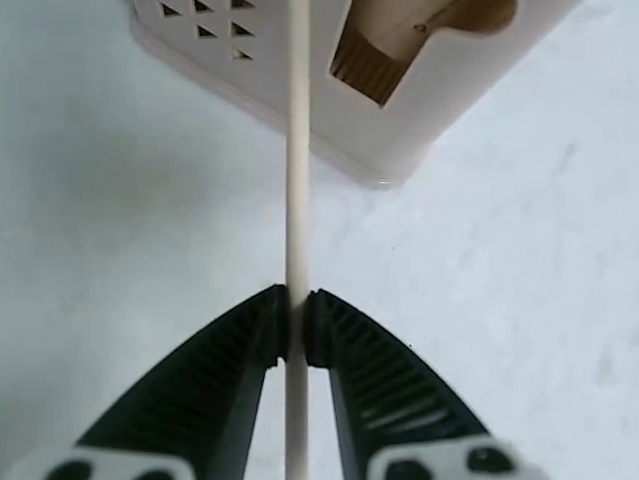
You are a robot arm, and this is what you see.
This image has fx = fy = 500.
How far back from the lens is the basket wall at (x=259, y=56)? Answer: The basket wall at (x=259, y=56) sits about 18.9 cm away.
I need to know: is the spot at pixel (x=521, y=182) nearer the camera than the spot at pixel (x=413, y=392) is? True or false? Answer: False.
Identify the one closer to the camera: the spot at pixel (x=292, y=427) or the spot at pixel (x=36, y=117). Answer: The spot at pixel (x=292, y=427) is nearer.
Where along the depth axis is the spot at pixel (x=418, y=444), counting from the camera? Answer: It's about 8.1 cm away.
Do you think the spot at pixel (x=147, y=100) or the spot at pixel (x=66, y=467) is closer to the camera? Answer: The spot at pixel (x=66, y=467) is nearer the lens.
